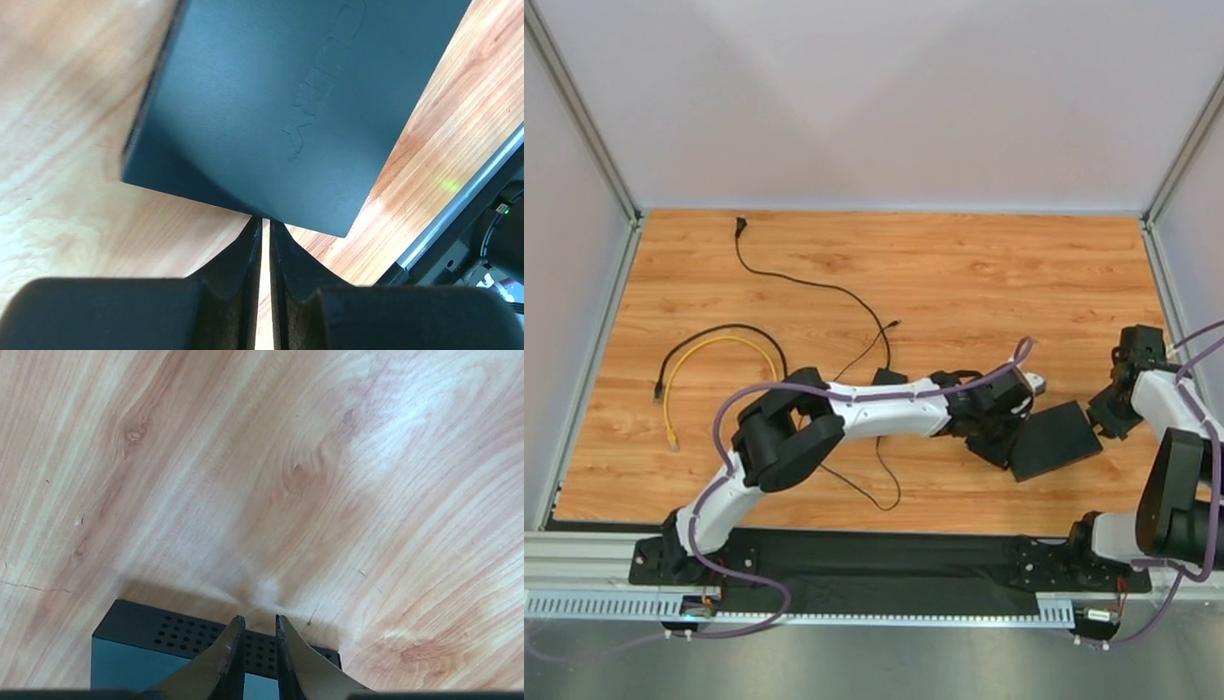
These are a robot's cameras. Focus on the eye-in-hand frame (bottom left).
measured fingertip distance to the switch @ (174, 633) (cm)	3
